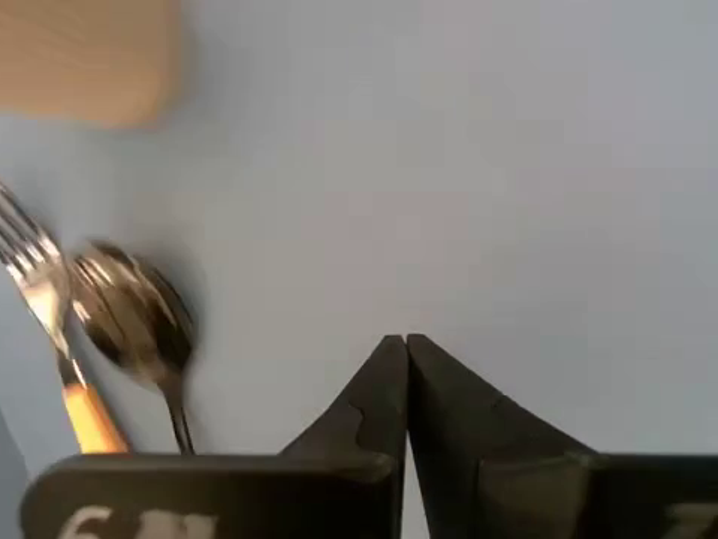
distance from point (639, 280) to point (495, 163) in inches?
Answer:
1.7 in
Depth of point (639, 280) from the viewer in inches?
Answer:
4.5 in
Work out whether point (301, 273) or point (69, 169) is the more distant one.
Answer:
point (69, 169)
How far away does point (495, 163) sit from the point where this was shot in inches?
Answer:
4.9 in
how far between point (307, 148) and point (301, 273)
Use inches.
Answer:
1.4 in
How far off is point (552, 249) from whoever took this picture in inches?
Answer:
4.7 in
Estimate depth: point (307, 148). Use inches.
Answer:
5.6 in
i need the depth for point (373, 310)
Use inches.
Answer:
5.4 in
